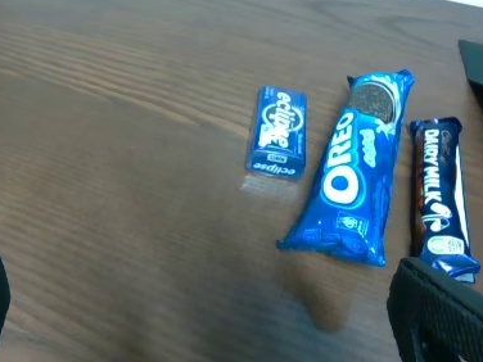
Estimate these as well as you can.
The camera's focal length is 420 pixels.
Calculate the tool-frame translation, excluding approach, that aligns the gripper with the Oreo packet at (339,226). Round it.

Right: 8 cm and down: 8 cm.

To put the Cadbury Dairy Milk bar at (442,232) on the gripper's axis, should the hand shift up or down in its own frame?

Down.

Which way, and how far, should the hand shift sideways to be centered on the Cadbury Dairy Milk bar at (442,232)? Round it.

Right: 15 cm.

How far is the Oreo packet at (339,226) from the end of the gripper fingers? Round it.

16 cm.

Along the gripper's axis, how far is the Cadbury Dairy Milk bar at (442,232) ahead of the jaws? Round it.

13 cm.

